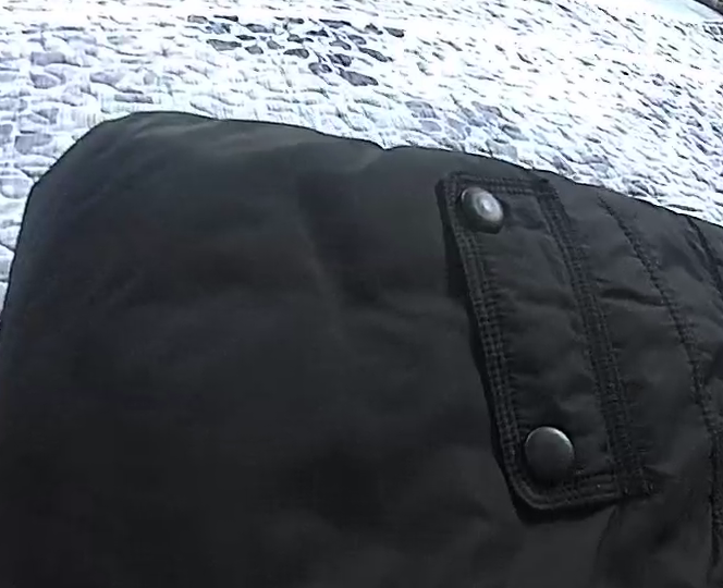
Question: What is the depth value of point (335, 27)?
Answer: 55.8cm

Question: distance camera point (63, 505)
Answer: 15.4cm

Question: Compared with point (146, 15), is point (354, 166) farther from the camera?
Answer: No

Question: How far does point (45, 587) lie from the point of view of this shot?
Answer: 14.3cm

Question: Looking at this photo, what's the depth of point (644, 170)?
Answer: 48.2cm

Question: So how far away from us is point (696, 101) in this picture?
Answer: 64.2cm

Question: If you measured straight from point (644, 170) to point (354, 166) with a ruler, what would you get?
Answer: 34.7cm

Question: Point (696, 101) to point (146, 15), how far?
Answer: 54.9cm

